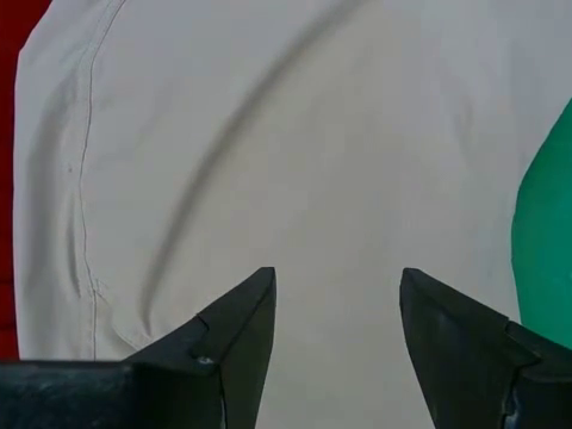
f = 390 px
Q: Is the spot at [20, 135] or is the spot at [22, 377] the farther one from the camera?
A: The spot at [20, 135].
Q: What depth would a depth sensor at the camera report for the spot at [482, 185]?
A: Roughly 23.0 centimeters.
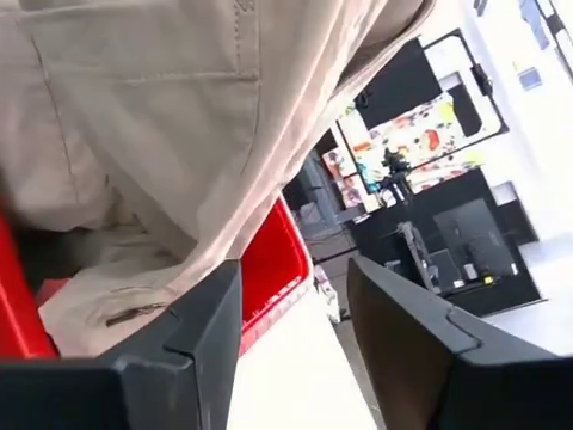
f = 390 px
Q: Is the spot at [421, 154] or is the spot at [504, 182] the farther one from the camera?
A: The spot at [504, 182].
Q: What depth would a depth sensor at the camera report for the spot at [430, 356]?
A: Roughly 6.7 centimeters.
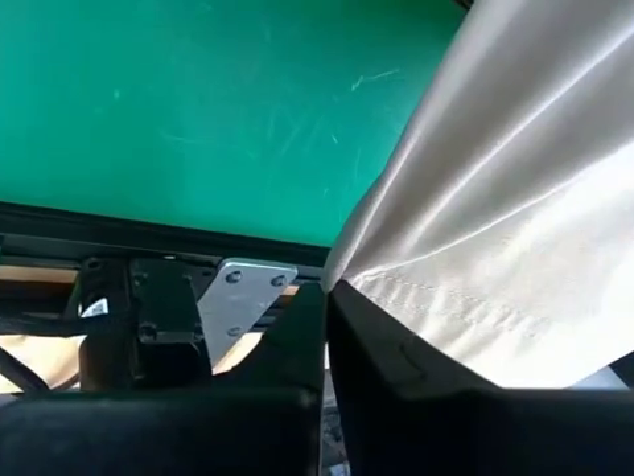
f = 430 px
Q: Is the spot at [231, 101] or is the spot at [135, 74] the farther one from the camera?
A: The spot at [231, 101].
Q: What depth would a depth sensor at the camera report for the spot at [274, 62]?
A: Roughly 16.3 centimeters.
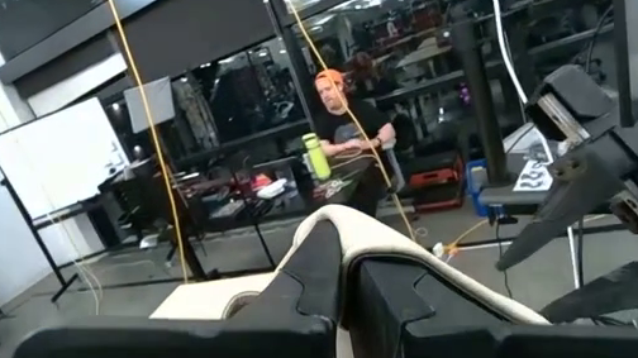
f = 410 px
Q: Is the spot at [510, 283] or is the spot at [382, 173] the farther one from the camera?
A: The spot at [382, 173].
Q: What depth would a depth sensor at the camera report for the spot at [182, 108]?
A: Roughly 341.6 centimeters.
